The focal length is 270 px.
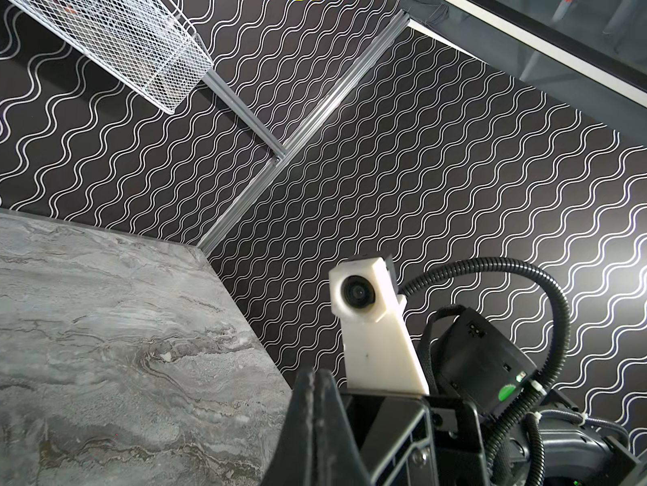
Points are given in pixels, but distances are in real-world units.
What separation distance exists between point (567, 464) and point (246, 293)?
2.462 ft

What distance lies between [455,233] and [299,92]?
0.548 meters

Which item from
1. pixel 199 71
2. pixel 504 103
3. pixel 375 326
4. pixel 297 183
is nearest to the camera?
pixel 375 326

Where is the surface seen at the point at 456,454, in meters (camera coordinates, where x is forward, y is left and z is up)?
(0.143, -0.066, -0.098)

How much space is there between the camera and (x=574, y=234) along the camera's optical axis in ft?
1.852

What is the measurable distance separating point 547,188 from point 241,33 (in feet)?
2.376

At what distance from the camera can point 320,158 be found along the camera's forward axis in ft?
2.725

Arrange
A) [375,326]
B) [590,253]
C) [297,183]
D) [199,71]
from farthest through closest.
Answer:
[297,183], [590,253], [199,71], [375,326]

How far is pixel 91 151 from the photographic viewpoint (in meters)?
0.504

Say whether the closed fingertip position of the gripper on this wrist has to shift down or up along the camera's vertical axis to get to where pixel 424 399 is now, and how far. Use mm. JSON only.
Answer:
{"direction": "down", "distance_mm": 27}

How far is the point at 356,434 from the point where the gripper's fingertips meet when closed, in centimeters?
7.2

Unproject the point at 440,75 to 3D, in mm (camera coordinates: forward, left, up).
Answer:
(723, -317, 427)

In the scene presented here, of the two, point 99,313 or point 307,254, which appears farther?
point 307,254

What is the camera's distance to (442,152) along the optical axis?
689mm

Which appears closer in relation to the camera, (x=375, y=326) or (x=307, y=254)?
(x=375, y=326)

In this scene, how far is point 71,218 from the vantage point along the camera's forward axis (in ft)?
1.829

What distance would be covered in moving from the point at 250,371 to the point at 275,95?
647 millimetres

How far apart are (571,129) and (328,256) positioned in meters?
0.616

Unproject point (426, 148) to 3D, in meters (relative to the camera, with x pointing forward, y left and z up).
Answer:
(0.705, -0.270, 0.233)

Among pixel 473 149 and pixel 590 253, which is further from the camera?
pixel 473 149

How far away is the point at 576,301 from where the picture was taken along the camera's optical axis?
0.554 m

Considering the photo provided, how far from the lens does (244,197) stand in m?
0.886

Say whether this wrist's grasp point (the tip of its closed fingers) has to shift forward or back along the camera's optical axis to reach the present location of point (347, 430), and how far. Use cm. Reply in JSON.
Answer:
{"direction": "back", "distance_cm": 3.0}

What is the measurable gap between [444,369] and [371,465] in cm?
12.6

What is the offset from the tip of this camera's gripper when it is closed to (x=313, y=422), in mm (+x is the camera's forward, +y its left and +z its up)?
(-27, 0, 4)

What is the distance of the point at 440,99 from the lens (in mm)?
711

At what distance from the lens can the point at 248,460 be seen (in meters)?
0.475
